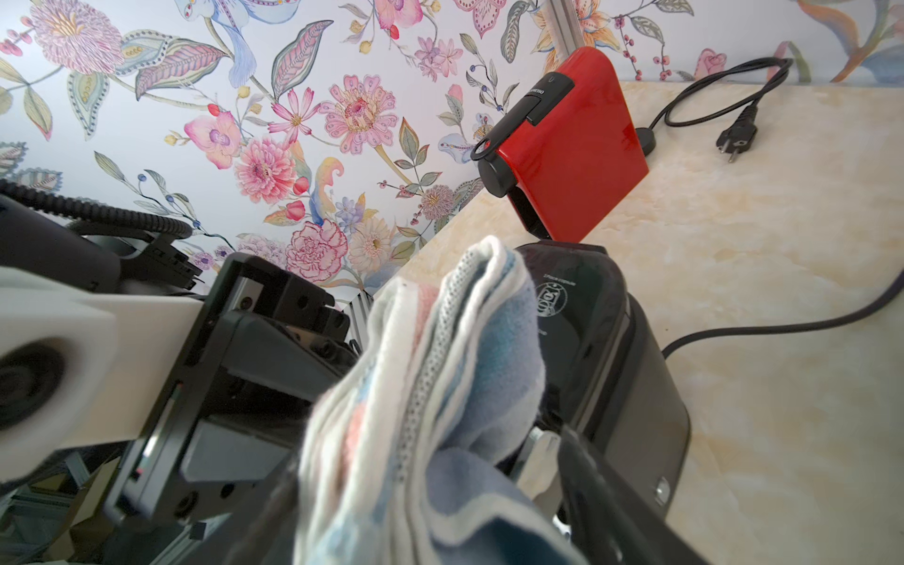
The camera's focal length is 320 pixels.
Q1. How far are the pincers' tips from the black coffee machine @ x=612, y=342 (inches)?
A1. 4.6 in

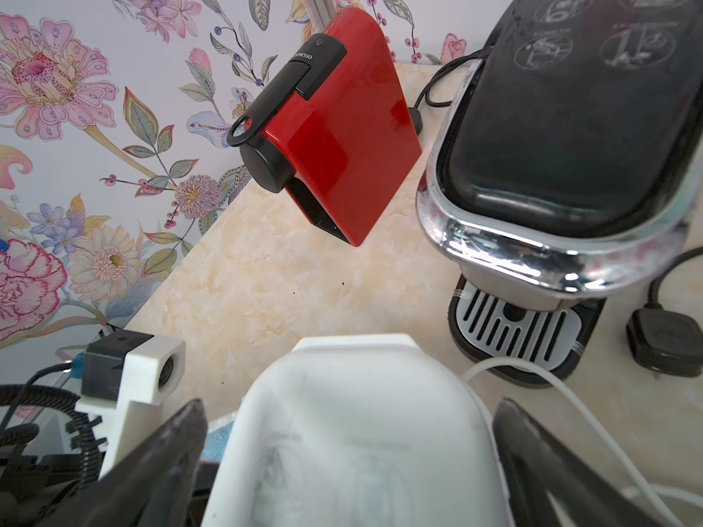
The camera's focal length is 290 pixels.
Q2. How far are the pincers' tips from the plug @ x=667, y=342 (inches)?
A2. 10.8 in

